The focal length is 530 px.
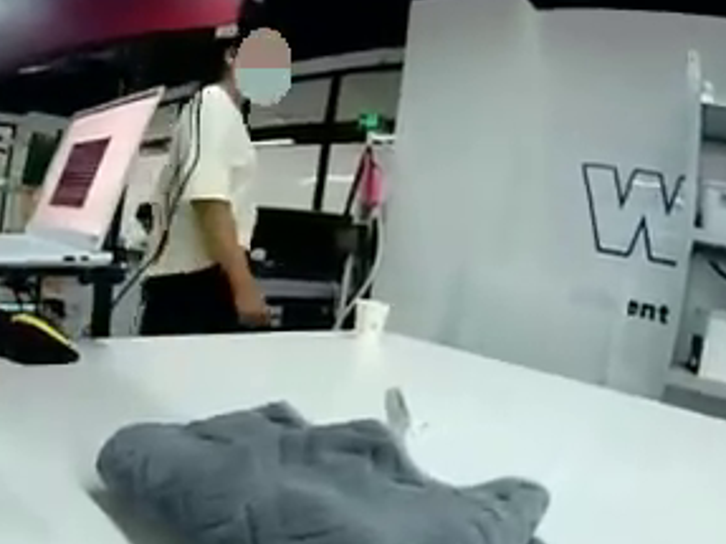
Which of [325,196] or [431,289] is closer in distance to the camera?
[431,289]

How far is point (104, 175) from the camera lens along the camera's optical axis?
685 millimetres

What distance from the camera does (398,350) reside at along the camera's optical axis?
1.050 metres

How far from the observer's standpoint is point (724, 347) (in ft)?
5.996

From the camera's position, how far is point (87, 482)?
0.304m

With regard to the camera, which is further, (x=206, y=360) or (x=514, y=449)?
(x=206, y=360)

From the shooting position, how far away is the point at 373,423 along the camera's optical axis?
0.333 meters

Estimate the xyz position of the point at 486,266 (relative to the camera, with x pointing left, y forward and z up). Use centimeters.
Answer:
(-64.2, 272.1, 3.3)

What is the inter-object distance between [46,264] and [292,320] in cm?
215.8

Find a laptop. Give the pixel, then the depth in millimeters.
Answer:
(56,193), 775 millimeters

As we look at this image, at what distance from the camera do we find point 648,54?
2.429m

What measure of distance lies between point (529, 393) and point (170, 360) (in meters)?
0.564

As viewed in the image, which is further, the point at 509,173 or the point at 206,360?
the point at 509,173

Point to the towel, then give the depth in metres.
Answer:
[322, 514], 0.230 metres

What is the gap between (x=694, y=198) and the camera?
1778 mm

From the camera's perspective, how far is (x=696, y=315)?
2.101m

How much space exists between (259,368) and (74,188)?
40.2cm

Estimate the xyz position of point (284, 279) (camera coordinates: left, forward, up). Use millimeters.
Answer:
(391, 2664, -37)

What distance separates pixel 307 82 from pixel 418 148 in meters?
1.725
